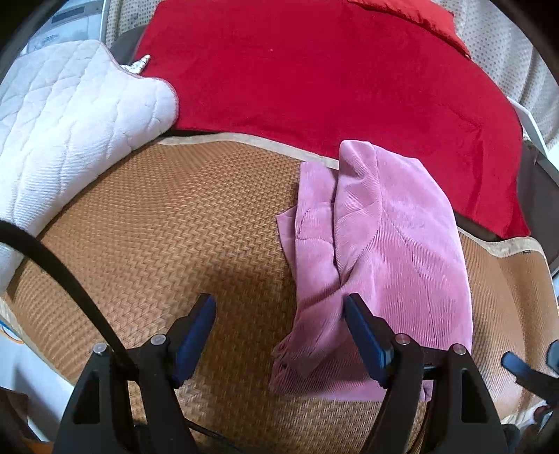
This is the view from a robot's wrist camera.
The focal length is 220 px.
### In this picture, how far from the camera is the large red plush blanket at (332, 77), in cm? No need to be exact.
About 35 cm.

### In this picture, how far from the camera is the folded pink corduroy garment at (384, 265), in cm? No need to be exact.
About 16 cm.

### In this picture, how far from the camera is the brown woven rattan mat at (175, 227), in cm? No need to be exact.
About 23 cm.

